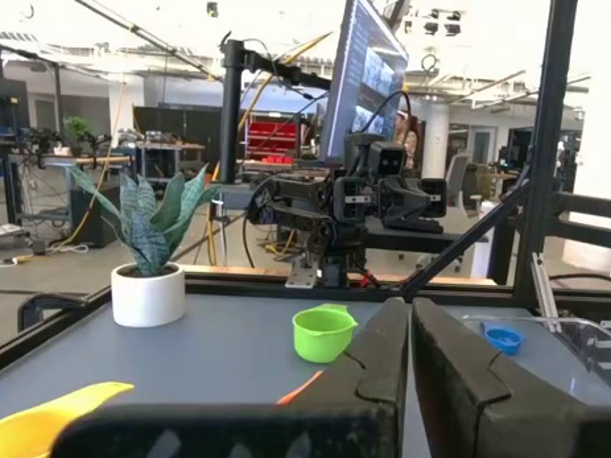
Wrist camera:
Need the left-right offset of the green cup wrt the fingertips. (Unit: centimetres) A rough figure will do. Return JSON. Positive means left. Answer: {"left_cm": 8}
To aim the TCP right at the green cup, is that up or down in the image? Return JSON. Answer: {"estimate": "down"}
